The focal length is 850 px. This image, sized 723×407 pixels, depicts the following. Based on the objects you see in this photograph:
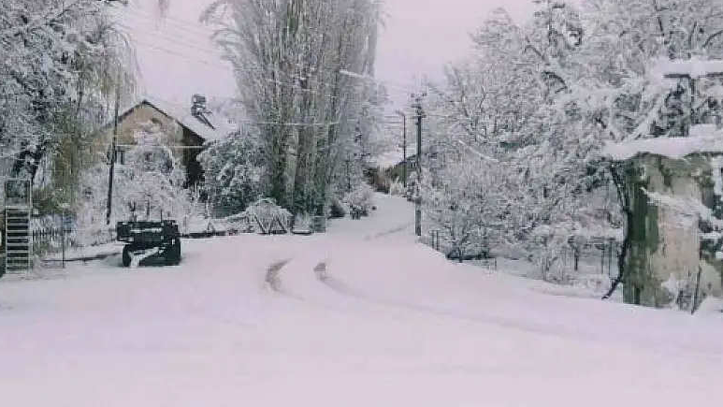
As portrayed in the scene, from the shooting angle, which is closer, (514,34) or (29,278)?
(29,278)

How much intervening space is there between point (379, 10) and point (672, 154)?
1148 inches

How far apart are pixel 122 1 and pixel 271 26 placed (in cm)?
1577

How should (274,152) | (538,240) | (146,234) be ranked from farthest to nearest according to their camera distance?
(274,152) > (538,240) > (146,234)

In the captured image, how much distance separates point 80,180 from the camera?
21667 millimetres

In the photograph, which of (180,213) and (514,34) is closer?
(514,34)

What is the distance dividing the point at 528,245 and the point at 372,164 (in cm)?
2677

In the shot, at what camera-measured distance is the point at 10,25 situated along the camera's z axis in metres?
12.5

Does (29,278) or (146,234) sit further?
(146,234)

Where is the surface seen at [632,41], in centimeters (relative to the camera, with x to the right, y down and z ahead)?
(657, -392, 2026)

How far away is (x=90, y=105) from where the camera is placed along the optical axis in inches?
821

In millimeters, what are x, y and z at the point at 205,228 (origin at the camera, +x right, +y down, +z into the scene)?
(-6560, 1055, 35716)

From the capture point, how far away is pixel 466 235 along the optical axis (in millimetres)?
29009

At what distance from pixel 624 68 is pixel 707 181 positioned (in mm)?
8516

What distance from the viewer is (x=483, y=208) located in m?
28.6

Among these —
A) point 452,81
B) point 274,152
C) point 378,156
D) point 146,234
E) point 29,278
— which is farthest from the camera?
point 378,156

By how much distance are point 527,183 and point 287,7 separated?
1632cm

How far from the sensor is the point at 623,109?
738 inches

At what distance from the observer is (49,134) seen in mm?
19518

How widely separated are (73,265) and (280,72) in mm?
16886

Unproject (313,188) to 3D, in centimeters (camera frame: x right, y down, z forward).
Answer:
(-216, -68, 3833)

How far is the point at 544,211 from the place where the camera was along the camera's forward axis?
87.0 feet

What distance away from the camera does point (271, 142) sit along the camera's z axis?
37.0 m
